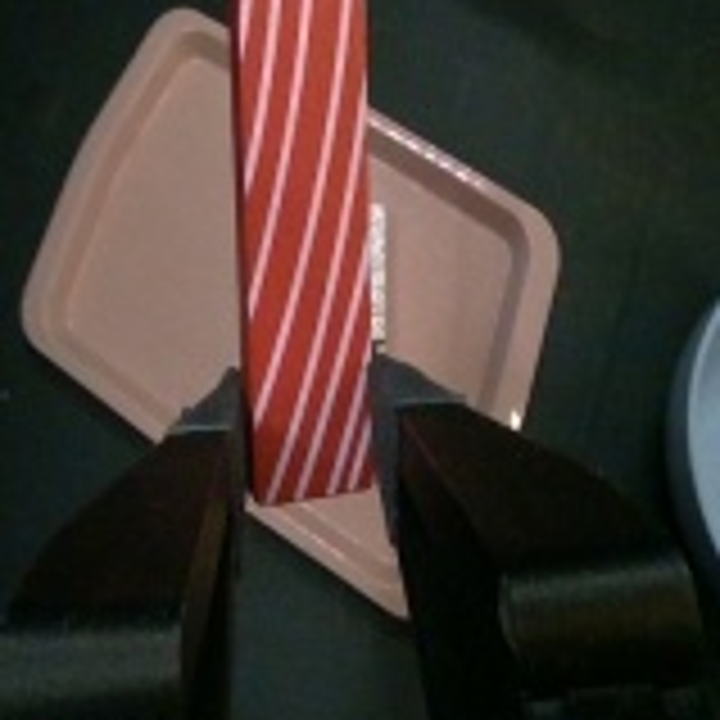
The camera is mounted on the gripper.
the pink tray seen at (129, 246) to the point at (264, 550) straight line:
0.123 metres
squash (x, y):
No squash visible
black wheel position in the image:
Not found
